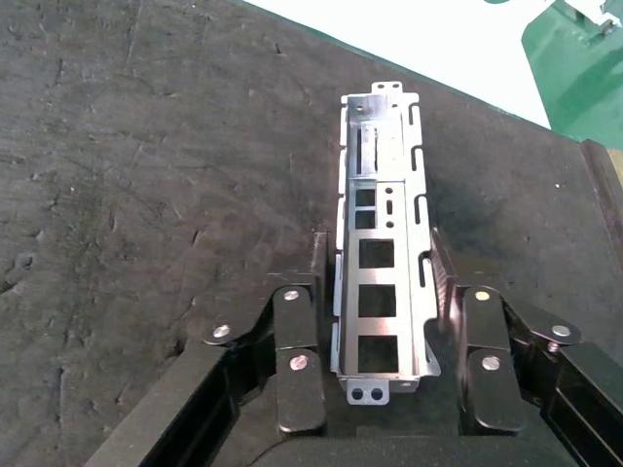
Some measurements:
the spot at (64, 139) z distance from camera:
149 mm
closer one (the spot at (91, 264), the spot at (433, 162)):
The spot at (91, 264)
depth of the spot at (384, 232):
168 mm
